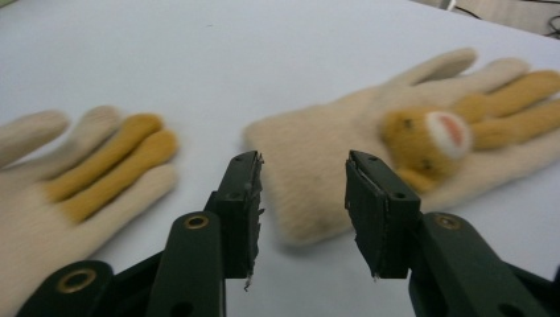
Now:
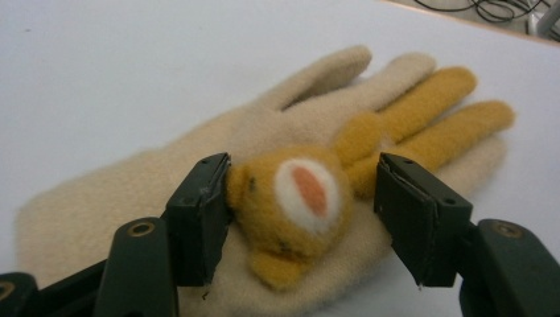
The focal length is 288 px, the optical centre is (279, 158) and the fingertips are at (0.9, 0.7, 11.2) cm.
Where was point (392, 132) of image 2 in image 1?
[494, 110]
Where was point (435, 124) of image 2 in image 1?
[527, 109]
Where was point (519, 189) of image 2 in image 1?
out of view
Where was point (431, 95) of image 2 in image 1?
[525, 89]
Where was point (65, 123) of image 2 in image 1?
[245, 85]
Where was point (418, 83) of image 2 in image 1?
[514, 79]
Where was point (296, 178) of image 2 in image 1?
[443, 121]
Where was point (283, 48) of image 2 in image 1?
[398, 48]
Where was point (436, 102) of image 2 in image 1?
[530, 93]
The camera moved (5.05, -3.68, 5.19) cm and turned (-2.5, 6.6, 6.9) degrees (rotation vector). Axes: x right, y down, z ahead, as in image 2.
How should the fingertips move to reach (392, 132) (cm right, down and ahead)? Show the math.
In image 1: (494, 110)
Lens distortion: small
With the camera's turn undone = (494, 110) rotated by (2.5, -6.6, -6.9) degrees = (441, 79)
Parallax in y = 79 - 132 = -53 px
Pixels from centre = 79 - 158 = -79 px
Depth = (focal length · move down - pixels from centre · move ahead) / parallax = (288 · (-3.68) - (-79) · 5.19) / (-53) = (-1059.84 - (-410.01)) / (-53) = -649.83 / (-53) = 12.3 cm
Right of the camera = (x - centre x) · depth / focal length = (392 - 279) · 12.3 / 288 = 4.8 cm
Down from the camera = (y - centre y) · depth / focal length = (132 - 158) · 12.3 / 288 = -1.1 cm
From the fingertips = (right, down, depth) - fingertips = (4.8, -1.1, 12.3) - (0.9, 0.7, 11.2) = (3.9, -1.8, 1.1) cm
Between the fingers? no
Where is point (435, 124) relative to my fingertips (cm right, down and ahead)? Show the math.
In image 1: (527, 109)
Lens distortion: small
With the camera's turn undone = (527, 109) rotated by (2.5, -6.6, -6.9) degrees = (469, 75)
Parallax in y = 75 - 124 = -49 px
Pixels from centre = 75 - 158 = -83 px
Depth = (focal length · move down - pixels from centre · move ahead) / parallax = (288 · (-3.68) - (-83) · 5.19) / (-49) = (-1059.84 - (-430.77)) / (-49) = -629.07 / (-49) = 12.8 cm
Right of the camera = (x - centre x) · depth / focal length = (435 - 279) · 12.8 / 288 = 6.9 cm
Down from the camera = (y - centre y) · depth / focal length = (124 - 158) · 12.8 / 288 = -1.5 cm
From the fingertips = (right, down, depth) - fingertips = (6.9, -1.5, 12.8) - (0.9, 0.7, 11.2) = (6.0, -2.2, 1.6) cm
Between the fingers? no
